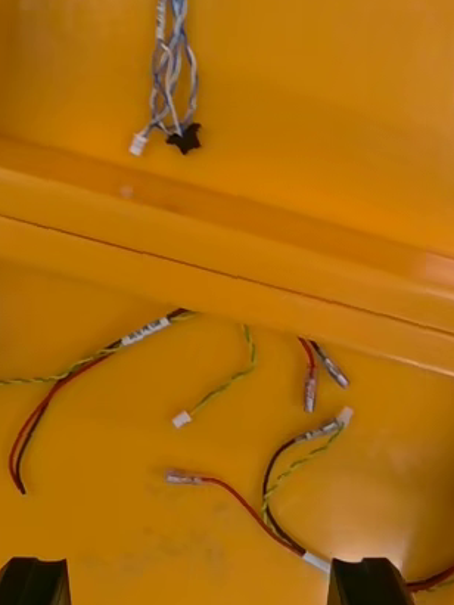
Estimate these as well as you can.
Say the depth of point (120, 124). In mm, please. Maybe 241 millimeters.
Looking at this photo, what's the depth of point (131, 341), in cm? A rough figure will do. Close to 26 centimeters.
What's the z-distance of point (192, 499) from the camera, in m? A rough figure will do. Estimated at 0.29 meters.
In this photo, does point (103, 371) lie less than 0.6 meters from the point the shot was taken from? yes
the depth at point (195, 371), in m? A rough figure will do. The camera is 0.27 meters from point (195, 371).
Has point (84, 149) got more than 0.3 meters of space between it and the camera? no
